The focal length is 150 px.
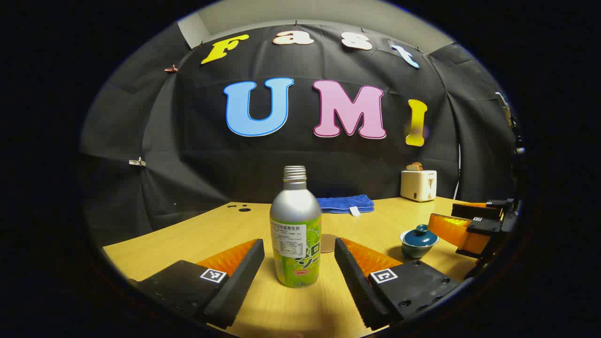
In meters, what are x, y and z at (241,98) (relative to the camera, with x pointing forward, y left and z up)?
(0.572, 0.261, 0.373)

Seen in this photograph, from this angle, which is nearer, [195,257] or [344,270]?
[344,270]

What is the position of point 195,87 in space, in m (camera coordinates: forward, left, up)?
(0.552, 0.570, 0.523)

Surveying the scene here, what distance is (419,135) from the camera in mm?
619

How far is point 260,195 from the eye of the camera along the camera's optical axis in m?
0.69

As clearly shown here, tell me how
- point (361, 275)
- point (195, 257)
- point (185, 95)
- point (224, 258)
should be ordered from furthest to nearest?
point (185, 95) > point (195, 257) > point (224, 258) > point (361, 275)

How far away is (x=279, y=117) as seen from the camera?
1.954ft

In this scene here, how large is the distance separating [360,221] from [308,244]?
357 mm

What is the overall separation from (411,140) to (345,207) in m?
0.55

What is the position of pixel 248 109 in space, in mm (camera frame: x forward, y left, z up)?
(585, 221, 308)

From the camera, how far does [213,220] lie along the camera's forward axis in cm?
45.6

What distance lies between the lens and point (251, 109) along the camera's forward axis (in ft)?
1.92

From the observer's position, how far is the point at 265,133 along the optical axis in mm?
607

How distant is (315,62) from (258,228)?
33.39 inches

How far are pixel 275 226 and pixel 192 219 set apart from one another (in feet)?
1.57

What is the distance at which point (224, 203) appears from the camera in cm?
68.9

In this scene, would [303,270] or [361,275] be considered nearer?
[361,275]

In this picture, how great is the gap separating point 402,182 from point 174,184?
1.21m

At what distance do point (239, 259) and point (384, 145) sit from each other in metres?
0.75

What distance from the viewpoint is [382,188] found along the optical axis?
694 millimetres

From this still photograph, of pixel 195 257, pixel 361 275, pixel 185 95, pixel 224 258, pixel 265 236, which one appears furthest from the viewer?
pixel 185 95

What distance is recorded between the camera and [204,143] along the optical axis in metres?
0.61

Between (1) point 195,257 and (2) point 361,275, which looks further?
(1) point 195,257
